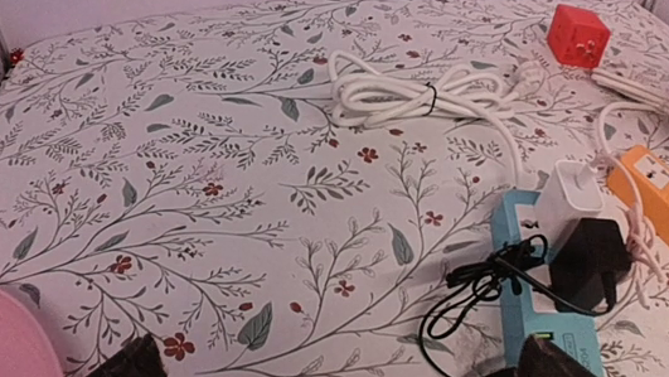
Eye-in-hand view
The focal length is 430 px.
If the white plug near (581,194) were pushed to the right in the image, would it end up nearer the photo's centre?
no
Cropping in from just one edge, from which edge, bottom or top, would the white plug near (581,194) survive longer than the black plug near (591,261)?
bottom
